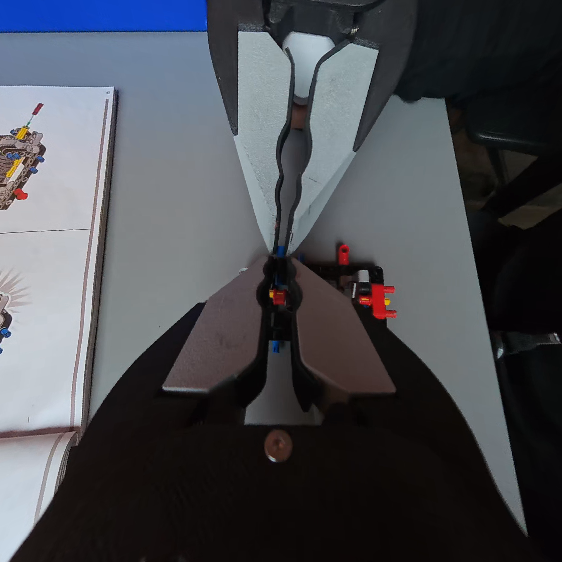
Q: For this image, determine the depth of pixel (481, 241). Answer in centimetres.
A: The depth is 31.3 centimetres.
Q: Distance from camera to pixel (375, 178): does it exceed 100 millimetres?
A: yes
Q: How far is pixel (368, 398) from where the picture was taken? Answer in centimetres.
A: About 6.3 centimetres.
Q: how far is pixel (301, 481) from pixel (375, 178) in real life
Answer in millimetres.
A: It's about 219 millimetres.
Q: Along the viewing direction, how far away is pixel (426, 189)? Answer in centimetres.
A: About 20.6 centimetres from the camera.
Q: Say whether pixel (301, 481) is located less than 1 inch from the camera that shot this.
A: no
